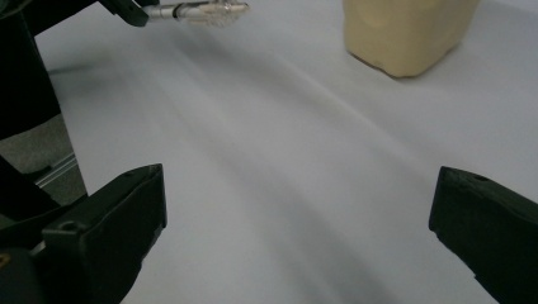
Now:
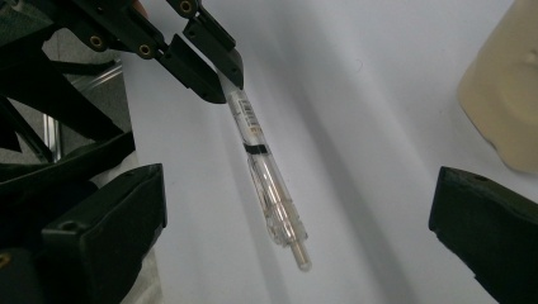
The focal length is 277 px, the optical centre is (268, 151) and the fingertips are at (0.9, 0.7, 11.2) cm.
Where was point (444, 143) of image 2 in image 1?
[351, 81]
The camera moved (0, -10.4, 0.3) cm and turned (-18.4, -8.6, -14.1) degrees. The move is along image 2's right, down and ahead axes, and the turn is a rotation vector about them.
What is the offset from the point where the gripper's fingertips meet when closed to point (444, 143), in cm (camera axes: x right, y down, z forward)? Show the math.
Match in image 1: (351, 81)
Lens distortion: small
With the camera's turn undone = (351, 81) rotated by (18.4, 8.6, 14.1) degrees = (445, 1)
Shift in y = 1 - 143 = -142 px
Pixels from centre = 1 - 151 = -150 px
Depth = (focal length * move down - pixels from centre * move ahead) / shift = (277 * (-10.4) - (-150) * 0.3) / (-142) = (-2880.8 - (-45)) / (-142) = -2835.8 / (-142) = 20.0 cm
Right of the camera ≈ 12.9 cm
Down from the camera ≈ -0.6 cm
From the fingertips = (right, down, depth) - fingertips = (12.9, -0.6, 20.0) - (0.9, 0.7, 11.2) = (12.0, -1.3, 8.8) cm
Would closing now pinch that exact spot? no
